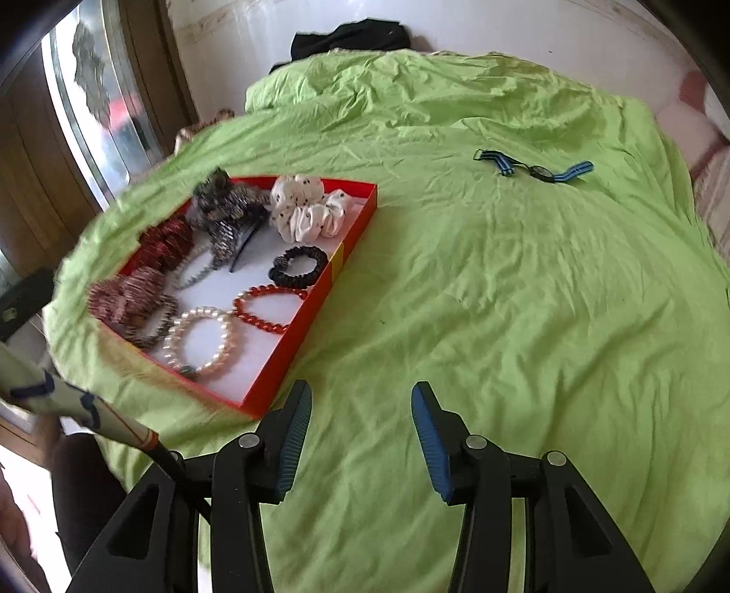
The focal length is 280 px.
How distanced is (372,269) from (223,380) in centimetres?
15.3

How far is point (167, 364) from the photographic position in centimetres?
19.2

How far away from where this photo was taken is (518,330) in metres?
0.20

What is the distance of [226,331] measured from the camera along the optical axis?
7.90 inches

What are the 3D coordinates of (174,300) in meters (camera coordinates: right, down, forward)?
(-0.176, -0.014, 0.223)

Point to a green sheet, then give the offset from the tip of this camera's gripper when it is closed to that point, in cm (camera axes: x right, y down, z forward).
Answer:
(524, 319), offset (13.3, -3.3, 7.2)

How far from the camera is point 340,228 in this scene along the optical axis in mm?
270

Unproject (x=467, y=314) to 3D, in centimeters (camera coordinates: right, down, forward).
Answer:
(8.4, 0.0, 20.9)

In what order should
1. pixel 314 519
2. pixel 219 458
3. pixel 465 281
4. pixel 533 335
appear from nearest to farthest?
pixel 219 458 → pixel 314 519 → pixel 533 335 → pixel 465 281

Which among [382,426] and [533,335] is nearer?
[382,426]

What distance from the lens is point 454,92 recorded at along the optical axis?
0.39 meters

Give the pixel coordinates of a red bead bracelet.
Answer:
(269, 308)

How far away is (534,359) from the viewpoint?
0.17 m

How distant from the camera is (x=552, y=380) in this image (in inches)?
6.09

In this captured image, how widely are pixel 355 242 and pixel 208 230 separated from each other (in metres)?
0.18

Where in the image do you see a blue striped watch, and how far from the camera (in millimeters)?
(534, 169), 351 millimeters

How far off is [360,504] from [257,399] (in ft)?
0.29

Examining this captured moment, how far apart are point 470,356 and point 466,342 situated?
0.01 metres

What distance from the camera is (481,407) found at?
0.16 metres
